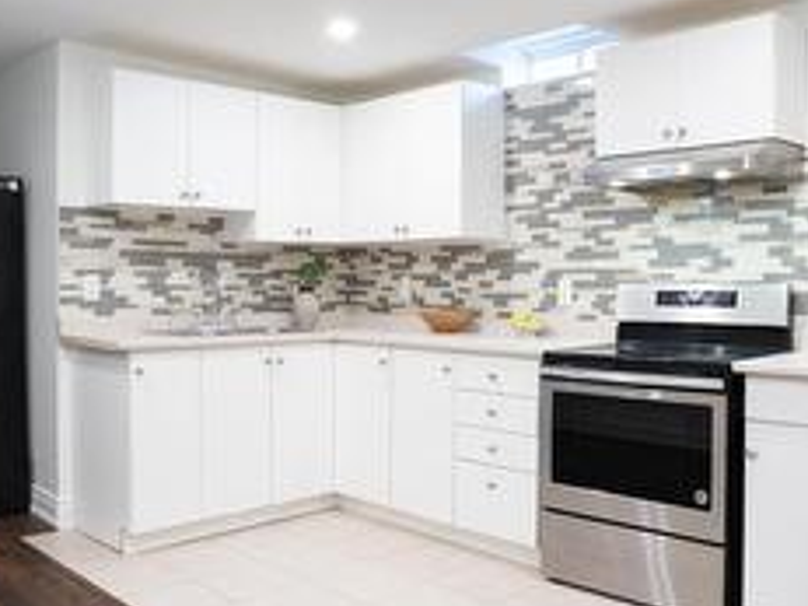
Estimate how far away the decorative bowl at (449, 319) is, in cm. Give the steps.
Endpoints: (419, 314), (480, 314)
True size ~ 32.2 cm
Apparent size = 480 - 419 = 61 px
Focal length ~ 820 px
Depth = focal length * true size / apparent size = 820 * 32.2 / 61 = 432.9 cm
